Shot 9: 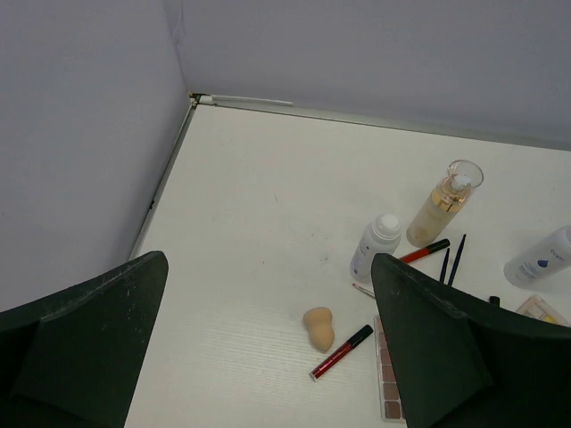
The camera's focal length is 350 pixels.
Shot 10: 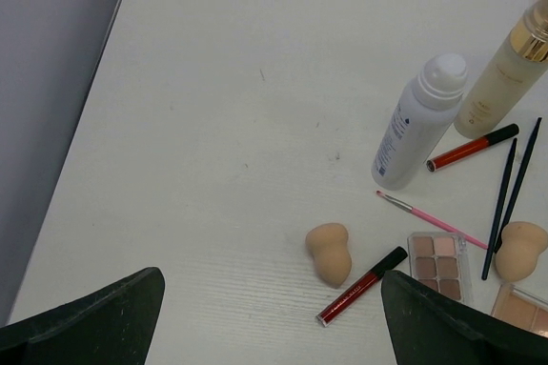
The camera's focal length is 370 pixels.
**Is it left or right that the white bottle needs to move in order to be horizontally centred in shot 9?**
Left.

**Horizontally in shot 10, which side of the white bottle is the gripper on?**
Left.

